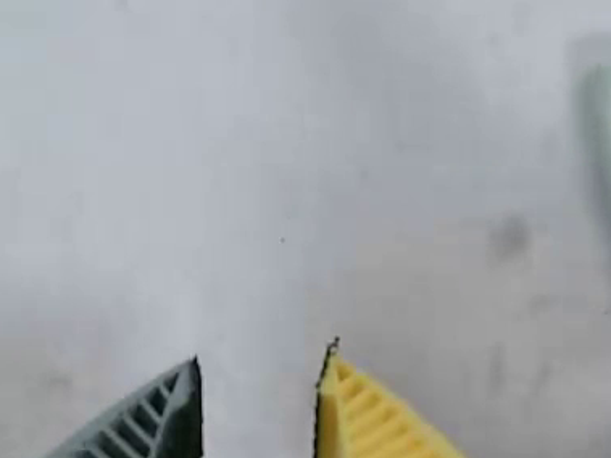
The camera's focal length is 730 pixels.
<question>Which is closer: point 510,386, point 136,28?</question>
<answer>Point 510,386 sits closer.</answer>
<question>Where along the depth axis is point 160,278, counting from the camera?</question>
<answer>Point 160,278 sits about 20.2 cm away.</answer>
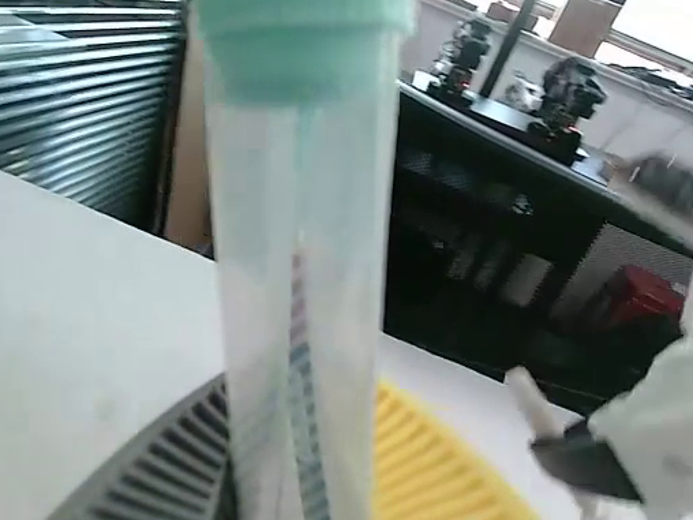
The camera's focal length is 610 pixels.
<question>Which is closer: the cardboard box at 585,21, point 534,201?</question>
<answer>Point 534,201 sits closer.</answer>
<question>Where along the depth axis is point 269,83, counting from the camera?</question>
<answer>Point 269,83 sits about 10.0 cm away.</answer>
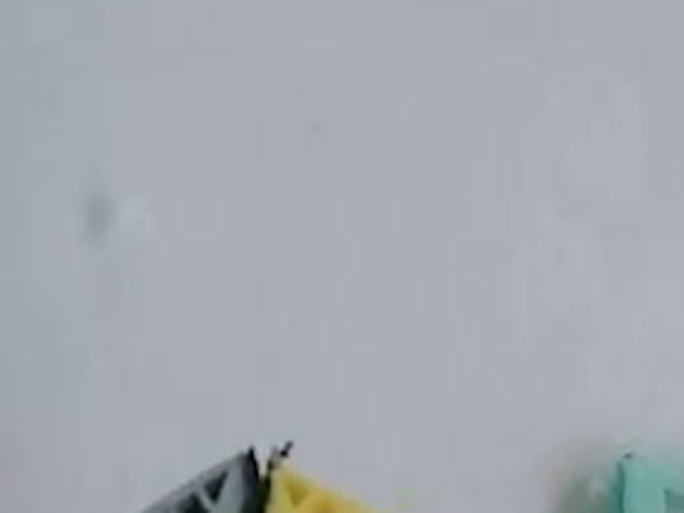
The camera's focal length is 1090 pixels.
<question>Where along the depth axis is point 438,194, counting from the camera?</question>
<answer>Point 438,194 sits about 32.7 cm away.</answer>
